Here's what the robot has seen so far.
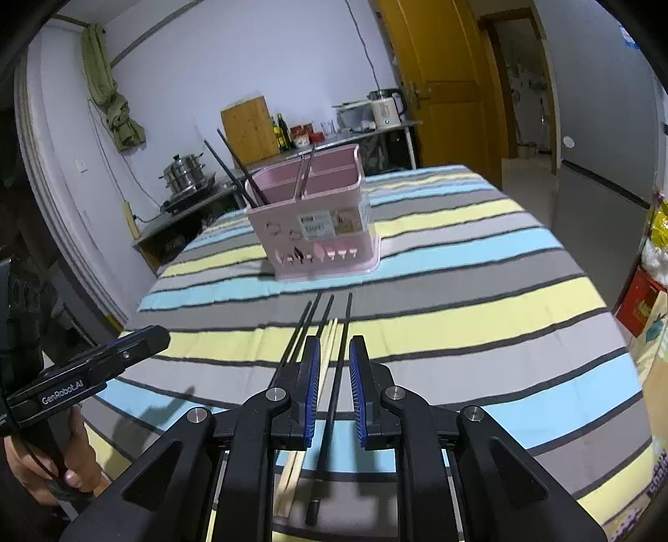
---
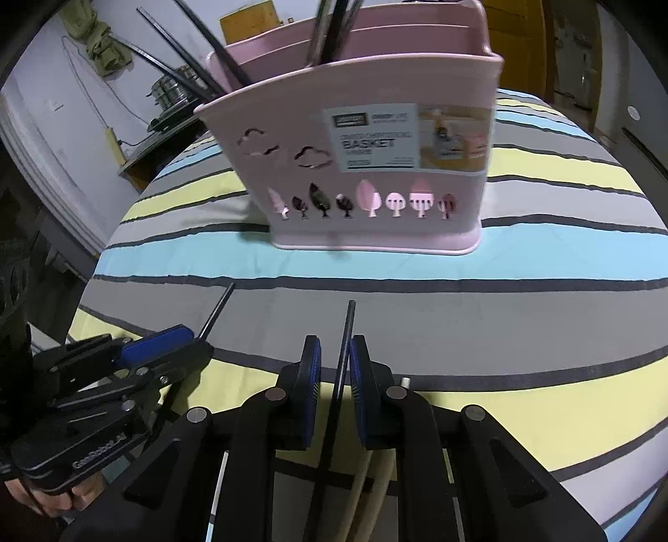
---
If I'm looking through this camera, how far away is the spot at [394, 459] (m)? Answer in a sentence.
The range from the camera to the spot at [394, 459] is 0.091 m.

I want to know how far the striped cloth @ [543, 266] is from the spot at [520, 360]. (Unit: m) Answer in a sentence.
As the crow flies, the striped cloth @ [543, 266] to the spot at [520, 360] is 0.060 m.

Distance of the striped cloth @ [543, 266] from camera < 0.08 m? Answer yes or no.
No

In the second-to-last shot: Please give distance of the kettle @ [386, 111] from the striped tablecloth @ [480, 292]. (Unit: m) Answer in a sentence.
A straight line from the kettle @ [386, 111] to the striped tablecloth @ [480, 292] would be 1.353 m long.

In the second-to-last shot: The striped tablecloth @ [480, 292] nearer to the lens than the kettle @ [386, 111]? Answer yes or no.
Yes

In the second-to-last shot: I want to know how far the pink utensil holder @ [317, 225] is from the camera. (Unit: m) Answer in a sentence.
Relative to the camera, the pink utensil holder @ [317, 225] sits at a depth of 0.288 m.

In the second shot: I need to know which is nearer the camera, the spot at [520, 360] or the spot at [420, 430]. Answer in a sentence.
Comparing how far the spot at [520, 360] and the spot at [420, 430] are from the camera, the nearer is the spot at [420, 430].

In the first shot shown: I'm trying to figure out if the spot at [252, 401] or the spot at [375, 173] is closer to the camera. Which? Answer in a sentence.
From the camera's viewpoint, the closer of the spot at [252, 401] and the spot at [375, 173] is the spot at [252, 401].

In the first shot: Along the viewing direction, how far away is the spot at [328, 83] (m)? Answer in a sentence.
The spot at [328, 83] lies at roughly 1.377 m from the camera.

